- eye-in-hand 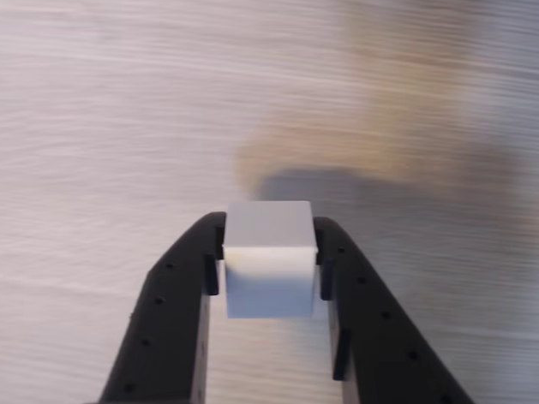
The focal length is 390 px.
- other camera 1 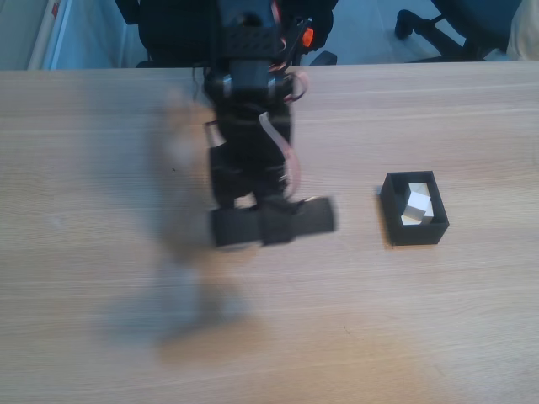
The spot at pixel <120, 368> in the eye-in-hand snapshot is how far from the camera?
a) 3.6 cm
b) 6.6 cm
b

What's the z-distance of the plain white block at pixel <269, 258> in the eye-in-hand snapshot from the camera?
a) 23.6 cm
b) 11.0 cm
b

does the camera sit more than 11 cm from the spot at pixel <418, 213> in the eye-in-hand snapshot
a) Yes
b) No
a

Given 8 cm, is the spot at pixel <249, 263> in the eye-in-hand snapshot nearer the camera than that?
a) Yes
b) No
b

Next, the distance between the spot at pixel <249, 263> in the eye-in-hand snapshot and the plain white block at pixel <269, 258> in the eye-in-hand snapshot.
0.6 cm.

